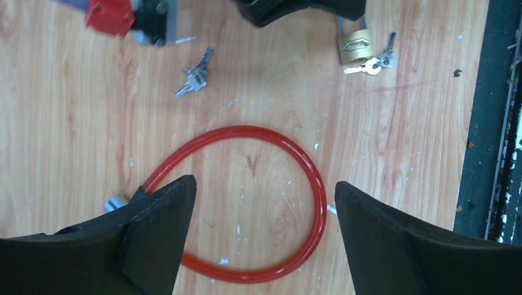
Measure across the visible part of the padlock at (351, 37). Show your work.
True span ≈ 3.1 cm
Edges: (338, 41), (369, 34)
Span in pixels = √((369 - 338)² + (41 - 34)²) = 32 px
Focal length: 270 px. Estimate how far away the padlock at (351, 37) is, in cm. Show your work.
Distance from the camera = focal length × true span / span in pixels = 270 × 3.1 / 32 = 26.2 cm
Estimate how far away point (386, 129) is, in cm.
25.9
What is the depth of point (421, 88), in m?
0.250
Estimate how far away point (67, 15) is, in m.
0.324
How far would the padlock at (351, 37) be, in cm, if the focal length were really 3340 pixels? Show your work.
Distance from the camera = focal length × true span / span in pixels = 3340 × 3.1 / 32 = 323.6 cm
